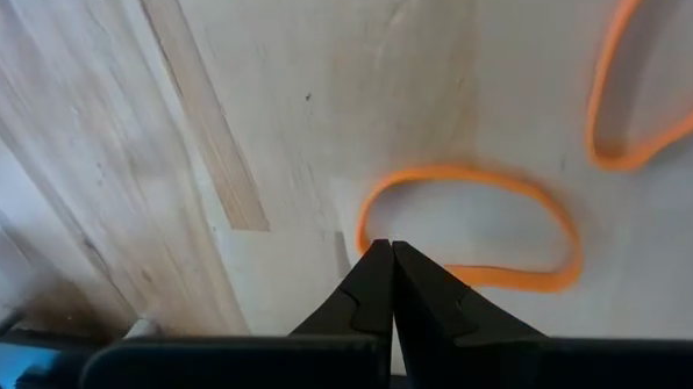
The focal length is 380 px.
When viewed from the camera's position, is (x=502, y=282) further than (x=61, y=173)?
No

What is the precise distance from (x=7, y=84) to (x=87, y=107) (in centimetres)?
3.1

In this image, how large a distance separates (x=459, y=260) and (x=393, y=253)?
40mm

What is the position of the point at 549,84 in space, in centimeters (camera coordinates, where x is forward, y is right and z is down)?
(8.8, 4.8, -2.6)

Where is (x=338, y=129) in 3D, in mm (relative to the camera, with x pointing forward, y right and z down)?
(109, -2, -19)

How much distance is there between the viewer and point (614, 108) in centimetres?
8.7

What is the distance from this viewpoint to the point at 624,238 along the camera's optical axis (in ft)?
0.344

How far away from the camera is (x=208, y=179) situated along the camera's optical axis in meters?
0.132

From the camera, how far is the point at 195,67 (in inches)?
4.31

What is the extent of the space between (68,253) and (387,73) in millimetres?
177

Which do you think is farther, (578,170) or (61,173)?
(61,173)

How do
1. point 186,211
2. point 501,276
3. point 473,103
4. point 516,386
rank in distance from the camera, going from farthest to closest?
1. point 186,211
2. point 501,276
3. point 473,103
4. point 516,386

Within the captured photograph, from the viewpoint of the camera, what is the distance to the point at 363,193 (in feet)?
0.391

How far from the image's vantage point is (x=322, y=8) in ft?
0.301

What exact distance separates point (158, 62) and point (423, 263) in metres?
0.095

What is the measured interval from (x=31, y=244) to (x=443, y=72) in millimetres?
207

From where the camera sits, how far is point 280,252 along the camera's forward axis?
0.472 ft

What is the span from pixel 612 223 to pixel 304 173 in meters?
0.091

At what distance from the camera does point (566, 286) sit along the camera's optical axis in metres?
0.119

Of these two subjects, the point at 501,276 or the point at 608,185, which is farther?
the point at 501,276

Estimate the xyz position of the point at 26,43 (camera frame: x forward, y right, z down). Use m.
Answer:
(0.120, -0.101, -0.048)

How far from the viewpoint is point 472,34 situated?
87mm

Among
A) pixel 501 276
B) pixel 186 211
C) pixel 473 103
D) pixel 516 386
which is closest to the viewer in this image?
pixel 516 386
